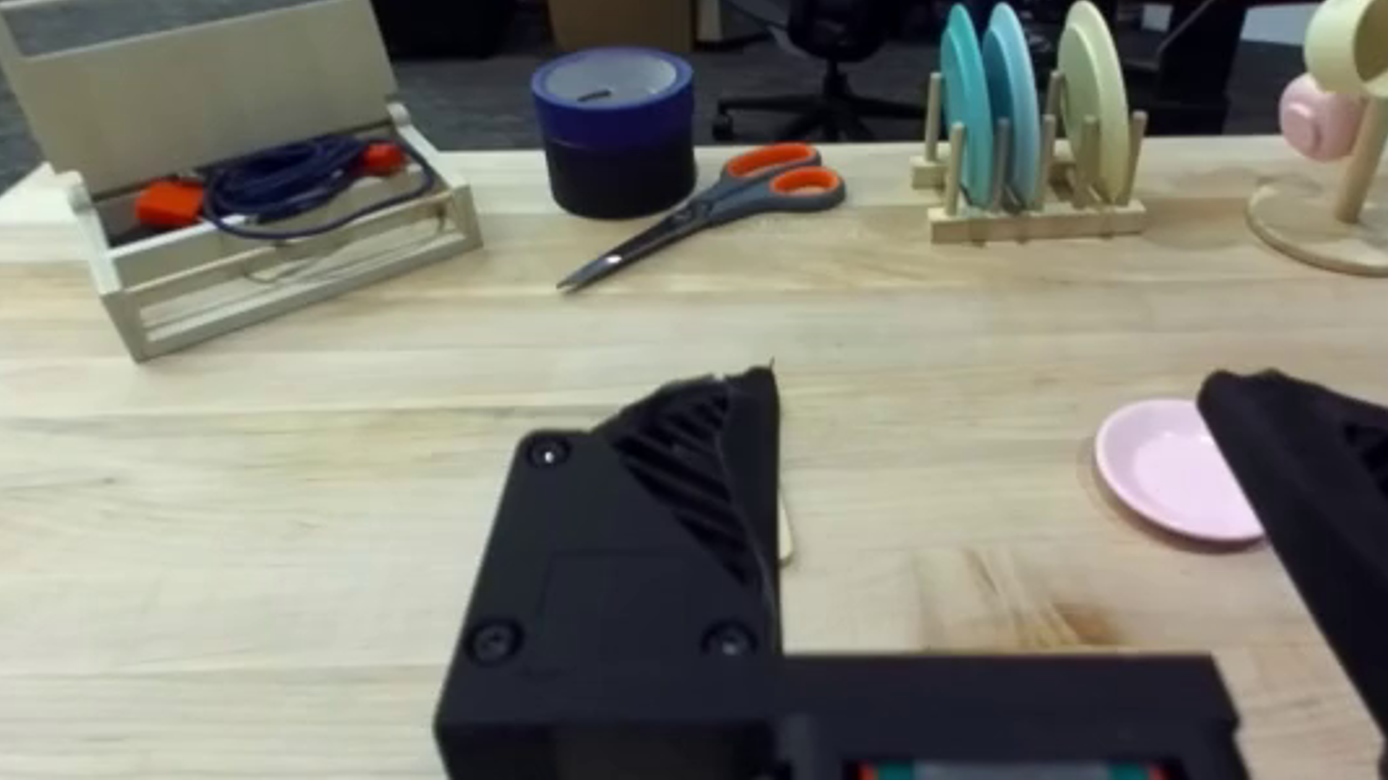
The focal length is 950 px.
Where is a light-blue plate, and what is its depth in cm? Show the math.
Pixel: (960, 50)
Edge pixels: (954, 6), (979, 207)
Span in the image = sqrt((979 - 954)**2 + (207 - 6)**2) = 203 px
True span ~ 11.1 cm
Depth = focal length * true span / span in the image = 950 * 11.1 / 203 = 51.9 cm
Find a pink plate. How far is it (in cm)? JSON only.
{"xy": [1163, 469], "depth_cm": 39.7}
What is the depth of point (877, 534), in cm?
37.7
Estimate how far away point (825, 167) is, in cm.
62.1
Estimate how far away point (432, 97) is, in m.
2.920
